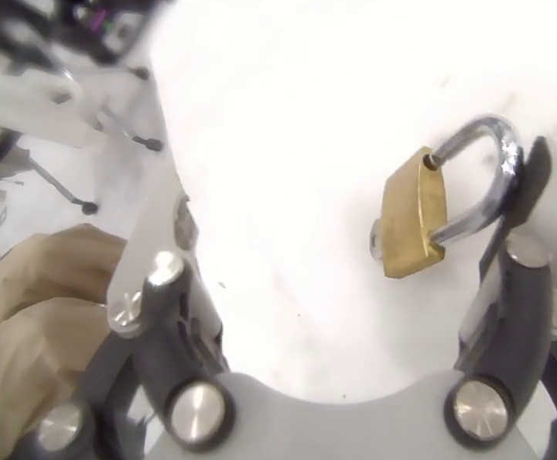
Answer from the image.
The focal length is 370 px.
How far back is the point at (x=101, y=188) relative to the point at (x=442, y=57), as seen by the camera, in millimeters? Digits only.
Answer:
1604
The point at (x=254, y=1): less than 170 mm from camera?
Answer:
Nope.
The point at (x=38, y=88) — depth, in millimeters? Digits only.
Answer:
1232
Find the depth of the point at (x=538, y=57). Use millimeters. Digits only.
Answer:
136
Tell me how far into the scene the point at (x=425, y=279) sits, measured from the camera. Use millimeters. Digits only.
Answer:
164
